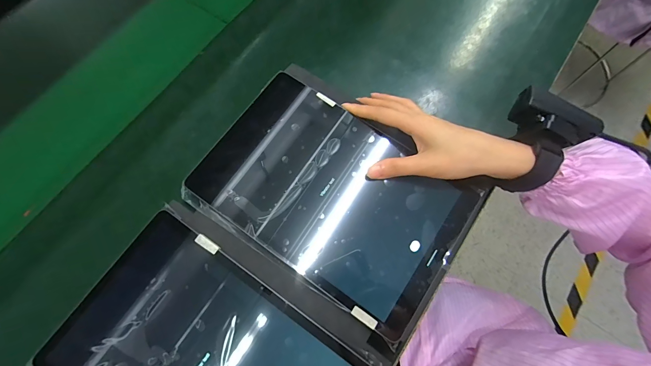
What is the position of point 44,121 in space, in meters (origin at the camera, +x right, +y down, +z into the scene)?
(-0.329, -0.071, 0.357)

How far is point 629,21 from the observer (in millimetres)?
799

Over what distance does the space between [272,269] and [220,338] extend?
0.071m

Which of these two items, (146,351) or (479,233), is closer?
(146,351)

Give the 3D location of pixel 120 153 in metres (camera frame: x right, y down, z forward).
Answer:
(-0.237, -0.034, 0.353)

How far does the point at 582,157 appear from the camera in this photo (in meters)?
0.274

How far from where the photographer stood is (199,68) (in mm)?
385

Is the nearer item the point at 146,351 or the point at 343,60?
the point at 146,351

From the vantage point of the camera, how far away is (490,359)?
10.74 inches

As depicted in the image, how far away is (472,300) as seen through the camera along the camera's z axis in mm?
468

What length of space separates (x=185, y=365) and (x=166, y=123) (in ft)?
0.848

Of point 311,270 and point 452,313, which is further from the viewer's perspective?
point 452,313

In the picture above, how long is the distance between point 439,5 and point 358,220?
33.4 centimetres

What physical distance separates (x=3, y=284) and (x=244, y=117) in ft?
0.962

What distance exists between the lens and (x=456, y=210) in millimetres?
298

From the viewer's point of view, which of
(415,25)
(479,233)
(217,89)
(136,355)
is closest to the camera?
(136,355)

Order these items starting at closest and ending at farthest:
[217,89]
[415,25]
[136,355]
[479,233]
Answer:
[136,355], [217,89], [415,25], [479,233]

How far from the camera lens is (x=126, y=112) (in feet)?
1.211

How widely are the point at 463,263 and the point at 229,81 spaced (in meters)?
0.969

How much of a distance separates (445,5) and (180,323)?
499mm

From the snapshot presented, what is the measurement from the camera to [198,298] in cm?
27.5

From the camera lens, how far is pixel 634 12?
2.554ft

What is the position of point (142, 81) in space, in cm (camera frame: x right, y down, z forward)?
(-22.6, -12.5, 37.7)
